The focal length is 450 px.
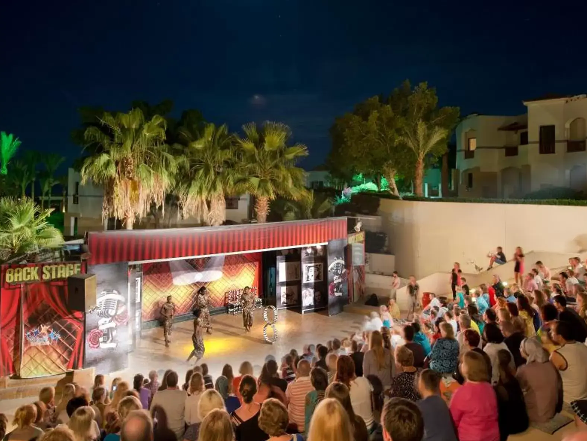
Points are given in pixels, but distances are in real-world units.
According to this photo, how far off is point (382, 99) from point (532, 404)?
28703mm

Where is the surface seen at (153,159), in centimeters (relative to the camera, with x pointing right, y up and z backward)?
(-473, 211, -1494)

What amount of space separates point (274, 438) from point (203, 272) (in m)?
14.7

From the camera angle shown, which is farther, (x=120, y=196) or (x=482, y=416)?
(x=120, y=196)

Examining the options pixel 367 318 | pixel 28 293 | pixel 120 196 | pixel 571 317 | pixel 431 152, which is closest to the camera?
pixel 571 317

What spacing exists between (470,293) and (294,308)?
714 cm

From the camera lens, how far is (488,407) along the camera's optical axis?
4.45 m

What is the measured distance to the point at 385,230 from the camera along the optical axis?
26261 millimetres

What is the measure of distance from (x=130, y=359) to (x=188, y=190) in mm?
5846

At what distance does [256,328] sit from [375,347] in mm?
11104

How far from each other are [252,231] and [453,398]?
39.2 feet

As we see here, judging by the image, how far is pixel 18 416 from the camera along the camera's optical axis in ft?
15.5

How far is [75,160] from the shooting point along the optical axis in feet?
47.9

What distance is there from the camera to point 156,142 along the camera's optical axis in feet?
50.2

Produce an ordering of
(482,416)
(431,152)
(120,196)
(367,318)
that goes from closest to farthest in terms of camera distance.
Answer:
(482,416) < (120,196) < (367,318) < (431,152)

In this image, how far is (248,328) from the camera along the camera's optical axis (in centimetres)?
1659

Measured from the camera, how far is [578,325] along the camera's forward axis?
561 centimetres

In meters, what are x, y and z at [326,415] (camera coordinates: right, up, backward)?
(0.21, -1.23, -3.06)

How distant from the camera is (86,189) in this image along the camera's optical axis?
29.6 m

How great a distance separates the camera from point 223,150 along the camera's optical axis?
55.5ft

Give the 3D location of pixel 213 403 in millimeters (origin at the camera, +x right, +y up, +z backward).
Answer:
(-764, -1709, -4482)

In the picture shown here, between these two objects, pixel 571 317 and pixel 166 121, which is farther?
pixel 166 121
